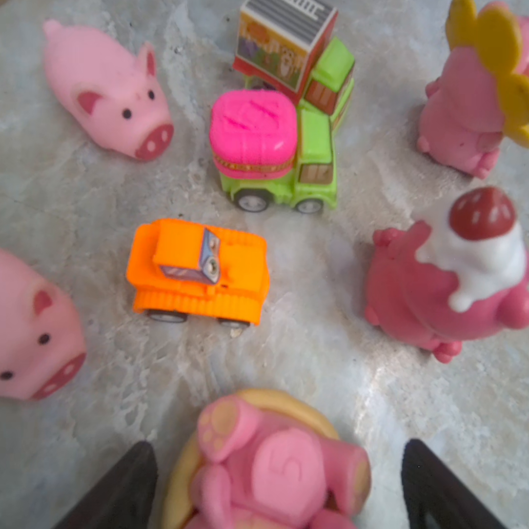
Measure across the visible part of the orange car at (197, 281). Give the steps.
Real size ≈ 2.7 cm
Endpoints: (192, 314), (206, 226)
Apparent size = sqrt((206 - 192)^2 + (314 - 226)^2) = 89 px
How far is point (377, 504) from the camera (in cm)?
11.1
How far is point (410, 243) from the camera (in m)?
0.093
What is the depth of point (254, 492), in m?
0.077
